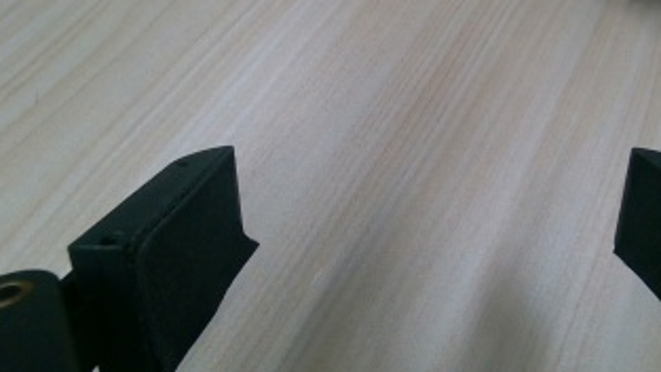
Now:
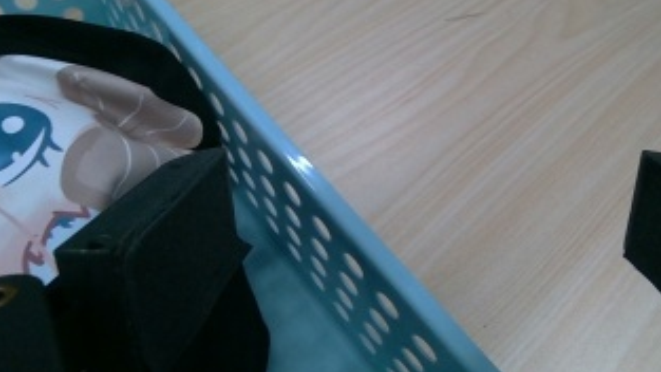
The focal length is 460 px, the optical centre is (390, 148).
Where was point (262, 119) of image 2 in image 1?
out of view
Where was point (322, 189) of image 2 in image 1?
out of view
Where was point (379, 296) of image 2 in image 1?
out of view
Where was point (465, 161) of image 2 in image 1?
[116, 163]
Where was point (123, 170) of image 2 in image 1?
out of view
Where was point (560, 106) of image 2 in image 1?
[287, 20]
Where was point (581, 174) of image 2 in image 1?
[320, 123]
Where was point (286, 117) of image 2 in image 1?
out of view
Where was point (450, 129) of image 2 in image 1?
[94, 114]
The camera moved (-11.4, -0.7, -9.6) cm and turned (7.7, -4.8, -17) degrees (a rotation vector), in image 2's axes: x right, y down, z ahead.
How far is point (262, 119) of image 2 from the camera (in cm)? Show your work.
In image 1: out of view, so can't triangulate
Estimated depth ≈ 14.4 cm
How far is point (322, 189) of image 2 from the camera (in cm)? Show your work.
In image 1: out of view, so can't triangulate
Estimated depth ≈ 13.2 cm
